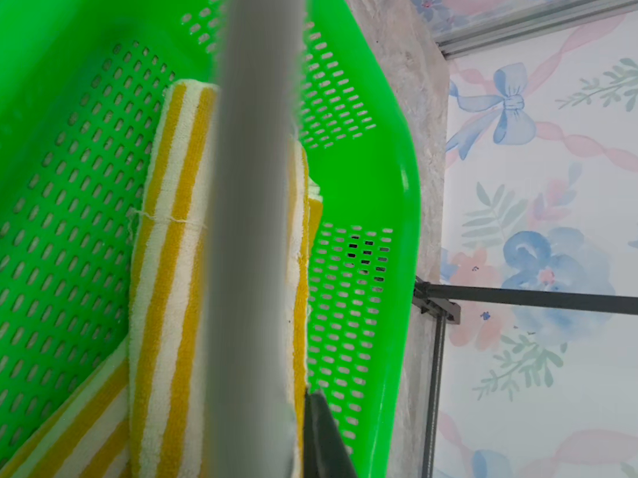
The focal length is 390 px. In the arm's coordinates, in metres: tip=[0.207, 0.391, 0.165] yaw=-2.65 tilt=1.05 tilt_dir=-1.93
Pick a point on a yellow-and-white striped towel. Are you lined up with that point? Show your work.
Yellow-and-white striped towel: at (108, 475)
Where the gripper would land if lowered straight down: (298, 417)
Gap right in the picture ≈ 0.013 m, ignoring height (the point only appears left of the landing spot because of the viewpoint)
Gap up in the picture ≈ -0.051 m
Picture right, in the arm's axes = (cos(yaw), sin(yaw)) = (cos(-2.65), sin(-2.65)) = (-0.882, -0.472)
Picture up, in the arm's axes = (-sin(yaw), cos(yaw)) = (0.472, -0.882)
Move = gap right × picture right + gap up × picture up = 0.013 × (-0.882, -0.472) + (-0.051) × (0.472, -0.882) = (-0.036, 0.039) m
Target = tip + move = (0.207, 0.391) + (-0.036, 0.039) = (0.171, 0.430) m
Distance to move = √((-0.036)² + 0.039²) = 0.053 m
Lined up (within 0.02 m)? 0.053 ≥ 0.02, so no
